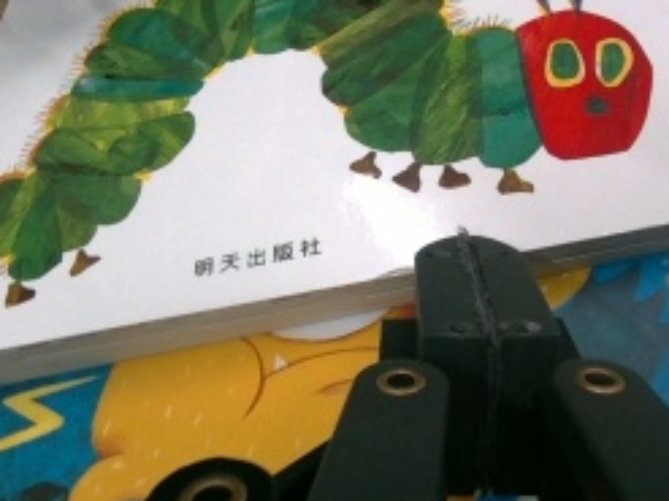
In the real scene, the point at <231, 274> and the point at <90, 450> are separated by 5.2 centimeters, point to point.
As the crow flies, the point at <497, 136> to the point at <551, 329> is 4.3 centimeters.
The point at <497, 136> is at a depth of 9.9 centimeters.
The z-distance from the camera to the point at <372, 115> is 11.3 centimeters.
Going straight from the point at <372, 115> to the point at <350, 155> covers 1.1 centimeters.
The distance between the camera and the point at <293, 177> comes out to 10.9 centimeters.
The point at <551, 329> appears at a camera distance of 6.8 centimeters.
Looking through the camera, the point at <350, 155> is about 10.8 centimeters away.
